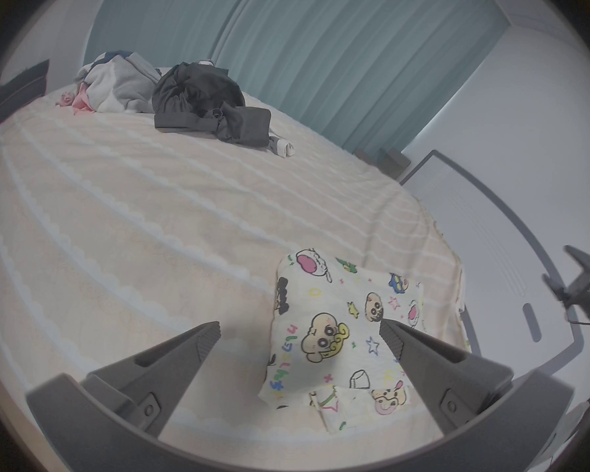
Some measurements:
(1) Find the distance between the spot at (224, 264) and the camera. [centimeters]
Solution: 19.1 cm.
(2) What distance is the spot at (304, 295) from the camera at (centimeters)?
Solution: 16.5 cm.
(3) What distance is the spot at (313, 275) from the camera at (centimeters)?
Solution: 18.3 cm.
(4) i need the depth for the spot at (443, 177)
[centimeters]
Solution: 85.2 cm.
